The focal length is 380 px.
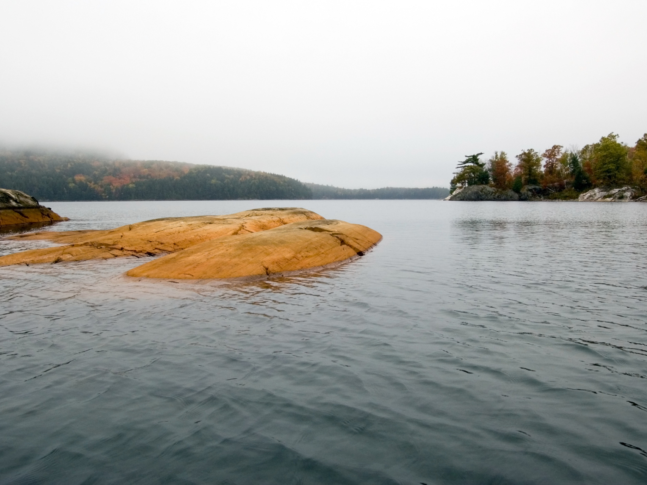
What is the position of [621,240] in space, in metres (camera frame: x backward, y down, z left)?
(-21.63, -0.11, -17.27)

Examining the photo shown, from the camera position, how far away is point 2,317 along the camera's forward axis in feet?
29.8

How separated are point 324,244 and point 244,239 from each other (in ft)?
11.3

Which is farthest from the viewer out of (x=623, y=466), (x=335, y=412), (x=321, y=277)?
(x=321, y=277)

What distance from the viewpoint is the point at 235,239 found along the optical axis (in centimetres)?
1516

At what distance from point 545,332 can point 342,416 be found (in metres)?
4.89

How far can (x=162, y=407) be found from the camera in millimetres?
5044

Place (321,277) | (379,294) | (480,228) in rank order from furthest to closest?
(480,228) → (321,277) → (379,294)

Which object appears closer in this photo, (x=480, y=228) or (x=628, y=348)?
(x=628, y=348)

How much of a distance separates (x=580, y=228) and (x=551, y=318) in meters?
26.8

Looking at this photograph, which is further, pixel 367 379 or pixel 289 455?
pixel 367 379

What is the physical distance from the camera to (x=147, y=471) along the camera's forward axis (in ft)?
12.6

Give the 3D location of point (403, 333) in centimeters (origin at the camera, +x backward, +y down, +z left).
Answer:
(-761, 185, -163)

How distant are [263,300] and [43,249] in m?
13.4

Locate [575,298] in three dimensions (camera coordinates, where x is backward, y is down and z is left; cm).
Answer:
(-976, 145, -659)

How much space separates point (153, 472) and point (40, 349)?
4.80 m

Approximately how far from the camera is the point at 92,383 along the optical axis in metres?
5.72

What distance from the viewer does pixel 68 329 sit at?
322 inches

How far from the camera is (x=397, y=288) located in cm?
1139

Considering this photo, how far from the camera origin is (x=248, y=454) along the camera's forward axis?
13.4 ft

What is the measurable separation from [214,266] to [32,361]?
6.79m

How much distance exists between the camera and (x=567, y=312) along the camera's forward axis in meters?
8.61

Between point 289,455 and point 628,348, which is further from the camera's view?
point 628,348
